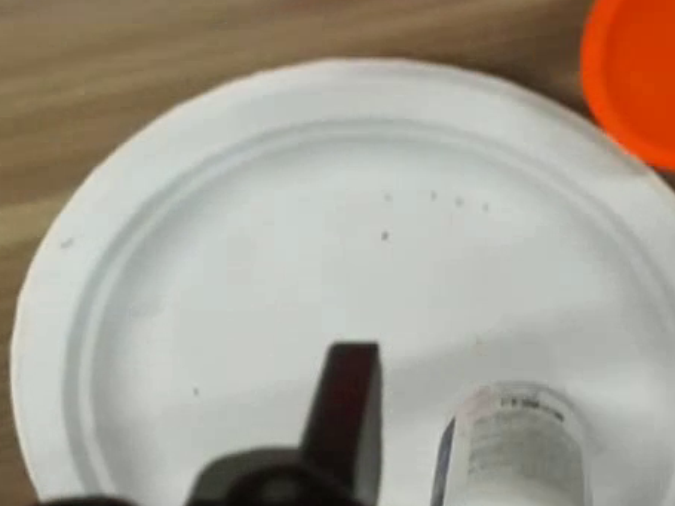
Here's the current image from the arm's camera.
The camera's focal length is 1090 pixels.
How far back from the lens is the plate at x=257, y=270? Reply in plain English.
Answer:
The plate at x=257, y=270 lies at roughly 330 millimeters from the camera.
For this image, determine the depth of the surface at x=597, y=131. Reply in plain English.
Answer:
The depth of the surface at x=597, y=131 is 278 millimeters.
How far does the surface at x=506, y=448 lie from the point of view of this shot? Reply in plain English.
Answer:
The z-distance from the camera to the surface at x=506, y=448 is 304 millimeters.
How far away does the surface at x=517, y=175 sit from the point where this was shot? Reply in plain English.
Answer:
The distance from the camera to the surface at x=517, y=175 comes out to 295 millimeters.
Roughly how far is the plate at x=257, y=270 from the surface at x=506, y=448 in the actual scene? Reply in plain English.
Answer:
The plate at x=257, y=270 and the surface at x=506, y=448 are 90 millimeters apart.
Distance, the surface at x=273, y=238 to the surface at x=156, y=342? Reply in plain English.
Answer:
Measured point to point, the surface at x=273, y=238 and the surface at x=156, y=342 are 53 millimeters apart.
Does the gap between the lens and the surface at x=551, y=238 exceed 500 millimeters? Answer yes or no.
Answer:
No
